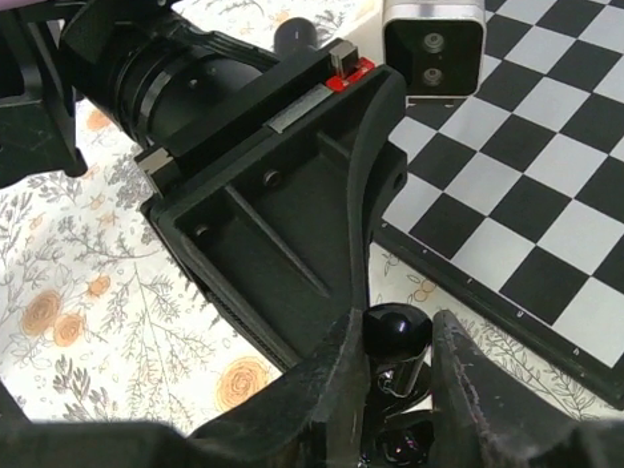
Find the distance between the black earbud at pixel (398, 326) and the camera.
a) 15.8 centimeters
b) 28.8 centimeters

a)

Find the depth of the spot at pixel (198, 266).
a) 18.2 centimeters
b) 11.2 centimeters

a)

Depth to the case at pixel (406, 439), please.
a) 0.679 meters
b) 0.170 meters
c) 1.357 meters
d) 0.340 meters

b)

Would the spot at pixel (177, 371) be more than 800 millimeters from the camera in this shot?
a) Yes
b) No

b)

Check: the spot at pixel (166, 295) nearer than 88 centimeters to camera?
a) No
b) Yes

b)

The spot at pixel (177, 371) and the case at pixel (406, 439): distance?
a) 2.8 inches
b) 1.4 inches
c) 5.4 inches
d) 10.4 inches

d)

